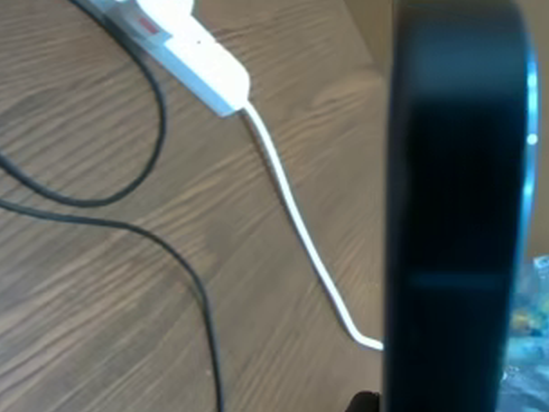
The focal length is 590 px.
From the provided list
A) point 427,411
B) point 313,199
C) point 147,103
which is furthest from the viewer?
point 313,199

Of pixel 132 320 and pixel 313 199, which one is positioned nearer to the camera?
pixel 132 320

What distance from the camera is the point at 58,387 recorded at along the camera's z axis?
1.414 ft

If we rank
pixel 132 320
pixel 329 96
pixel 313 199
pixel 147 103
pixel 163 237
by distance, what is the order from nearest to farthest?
pixel 132 320 → pixel 163 237 → pixel 147 103 → pixel 313 199 → pixel 329 96

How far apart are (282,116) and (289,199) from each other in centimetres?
11.6

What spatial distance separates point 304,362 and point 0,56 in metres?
0.381

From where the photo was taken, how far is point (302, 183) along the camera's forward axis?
712 millimetres

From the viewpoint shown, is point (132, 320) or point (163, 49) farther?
point (163, 49)

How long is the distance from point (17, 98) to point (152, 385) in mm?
237

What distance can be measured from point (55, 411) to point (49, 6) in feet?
1.043

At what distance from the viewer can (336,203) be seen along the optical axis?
29.82 inches

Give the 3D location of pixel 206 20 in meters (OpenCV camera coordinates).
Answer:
(-0.070, -0.202, 0.672)

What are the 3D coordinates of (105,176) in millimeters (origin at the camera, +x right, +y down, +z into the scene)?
(-132, -24, 513)

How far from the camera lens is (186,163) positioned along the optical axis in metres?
0.584

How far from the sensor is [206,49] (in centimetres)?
61.3

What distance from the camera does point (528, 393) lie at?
1.134m

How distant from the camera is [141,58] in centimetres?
58.1

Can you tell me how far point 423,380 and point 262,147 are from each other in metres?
0.629

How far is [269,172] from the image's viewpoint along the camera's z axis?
2.208 feet

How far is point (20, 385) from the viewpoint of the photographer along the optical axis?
414 mm

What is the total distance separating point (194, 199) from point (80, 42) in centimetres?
16.2

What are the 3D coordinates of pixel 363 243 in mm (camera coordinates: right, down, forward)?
(120, 49, 777)
